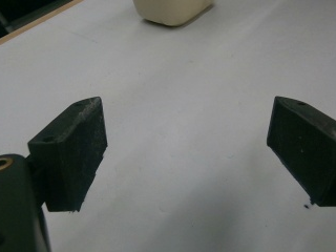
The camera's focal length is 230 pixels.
the depth at the surface at (x=180, y=13)?
(A) 470 millimetres
(B) 245 millimetres

B

Give the depth of the surface at (x=95, y=55) relative to the camera.
(A) 263 millimetres
(B) 133 millimetres

A

Find how much deeper the surface at (x=133, y=28) is than the surface at (x=112, y=211) in this image.
(A) 153 millimetres
(B) 35 millimetres
(C) 318 millimetres
(D) 73 millimetres

A

So how far is the surface at (x=95, y=55) from the surface at (x=112, y=211)?
(A) 65 millimetres
(B) 191 millimetres
(C) 329 millimetres
(D) 111 millimetres

B

